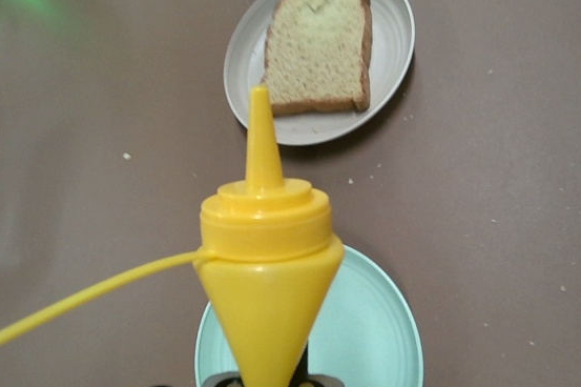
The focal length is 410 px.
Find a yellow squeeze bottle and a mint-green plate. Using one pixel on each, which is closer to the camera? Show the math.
Yellow squeeze bottle: at (272, 243), depth: about 10.7 cm
Mint-green plate: at (364, 340), depth: about 33.3 cm
Depths: 10.7 < 33.3
Answer: yellow squeeze bottle
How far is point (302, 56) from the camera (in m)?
0.408
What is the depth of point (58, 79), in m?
0.578
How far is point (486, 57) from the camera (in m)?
0.362
